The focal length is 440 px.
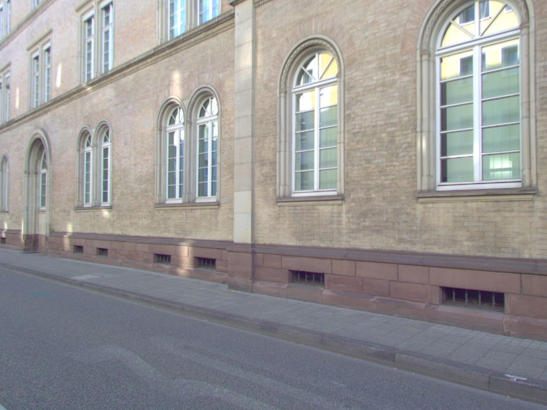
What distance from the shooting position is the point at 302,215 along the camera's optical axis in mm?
7970

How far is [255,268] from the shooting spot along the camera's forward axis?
28.5ft

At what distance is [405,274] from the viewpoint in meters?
6.50

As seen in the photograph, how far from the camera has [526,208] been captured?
5.47m

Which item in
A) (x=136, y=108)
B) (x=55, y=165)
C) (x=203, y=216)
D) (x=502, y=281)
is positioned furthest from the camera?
(x=55, y=165)

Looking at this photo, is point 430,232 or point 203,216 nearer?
point 430,232

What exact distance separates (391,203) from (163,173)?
23.5 feet

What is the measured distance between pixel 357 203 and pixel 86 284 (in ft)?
22.6

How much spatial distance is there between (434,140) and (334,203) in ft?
6.29

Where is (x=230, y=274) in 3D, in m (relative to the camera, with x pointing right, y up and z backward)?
(-0.87, -1.39, -9.08)

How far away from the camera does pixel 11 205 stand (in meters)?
21.0

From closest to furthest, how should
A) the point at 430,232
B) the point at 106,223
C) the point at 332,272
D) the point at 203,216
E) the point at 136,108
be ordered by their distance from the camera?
the point at 430,232 < the point at 332,272 < the point at 203,216 < the point at 136,108 < the point at 106,223

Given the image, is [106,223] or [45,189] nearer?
[106,223]

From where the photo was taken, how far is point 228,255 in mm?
9754

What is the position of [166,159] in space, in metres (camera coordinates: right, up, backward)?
(-2.93, 1.19, -12.07)

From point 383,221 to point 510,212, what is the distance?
1.80 m

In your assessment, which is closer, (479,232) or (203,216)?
(479,232)

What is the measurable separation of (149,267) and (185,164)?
2979 millimetres

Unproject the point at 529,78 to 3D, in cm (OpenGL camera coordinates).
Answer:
(318, 152, -547)

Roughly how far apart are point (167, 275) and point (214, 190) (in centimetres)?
245

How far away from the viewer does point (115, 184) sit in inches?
540

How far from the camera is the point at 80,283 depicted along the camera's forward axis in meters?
10.5

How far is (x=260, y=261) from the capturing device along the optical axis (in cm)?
860
